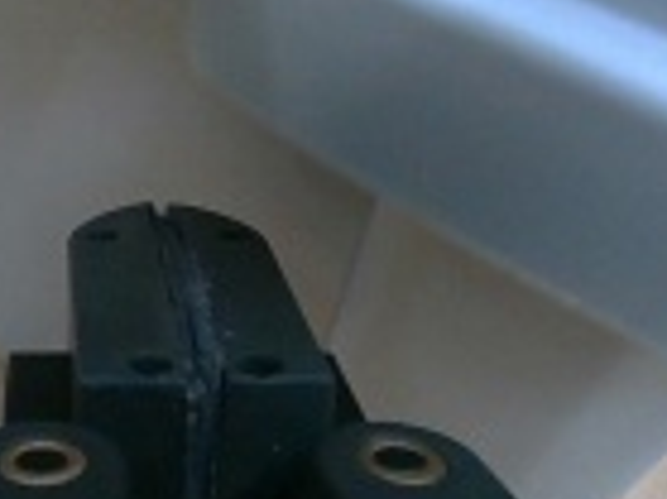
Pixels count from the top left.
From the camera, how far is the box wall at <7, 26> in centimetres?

About 12.7cm.

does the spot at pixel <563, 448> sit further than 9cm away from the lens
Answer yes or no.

Yes.

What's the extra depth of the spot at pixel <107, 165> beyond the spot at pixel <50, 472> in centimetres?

About 5.3cm.

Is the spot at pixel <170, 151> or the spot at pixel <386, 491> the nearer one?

The spot at pixel <386, 491>.

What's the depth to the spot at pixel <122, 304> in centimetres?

About 9.0cm.

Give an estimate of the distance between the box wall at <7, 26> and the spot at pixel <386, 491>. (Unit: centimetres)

About 8.2cm.

